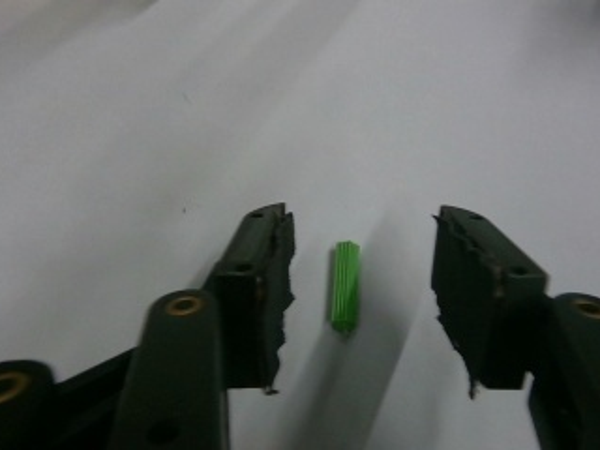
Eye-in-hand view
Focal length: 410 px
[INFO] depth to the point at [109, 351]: 11 cm
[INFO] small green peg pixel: [345, 285]
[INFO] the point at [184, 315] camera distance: 7 cm
